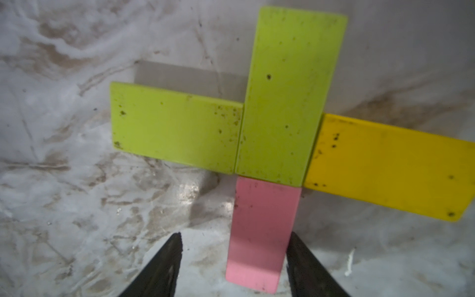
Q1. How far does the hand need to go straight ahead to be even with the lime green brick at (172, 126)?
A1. 0.006 meters.

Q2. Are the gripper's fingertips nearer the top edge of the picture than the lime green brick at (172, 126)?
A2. No.

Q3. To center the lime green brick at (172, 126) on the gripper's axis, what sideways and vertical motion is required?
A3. Left 0.027 meters, up 0.063 meters.

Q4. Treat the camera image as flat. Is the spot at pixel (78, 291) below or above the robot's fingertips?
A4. Below.

